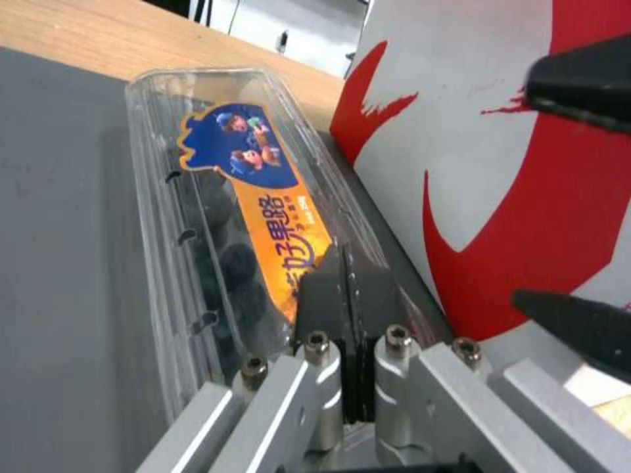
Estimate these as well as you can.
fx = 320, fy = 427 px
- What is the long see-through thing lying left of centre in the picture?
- A clear plastic container of dark round fruit
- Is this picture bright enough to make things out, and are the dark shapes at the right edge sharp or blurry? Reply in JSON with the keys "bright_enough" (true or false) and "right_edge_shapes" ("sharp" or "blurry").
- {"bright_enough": true, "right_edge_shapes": "blurry"}
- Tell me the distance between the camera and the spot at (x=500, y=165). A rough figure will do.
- Approximately 183 mm.
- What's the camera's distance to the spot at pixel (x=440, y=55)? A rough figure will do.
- Approximately 220 mm.
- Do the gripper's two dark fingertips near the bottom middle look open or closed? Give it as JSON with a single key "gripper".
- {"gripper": "closed"}
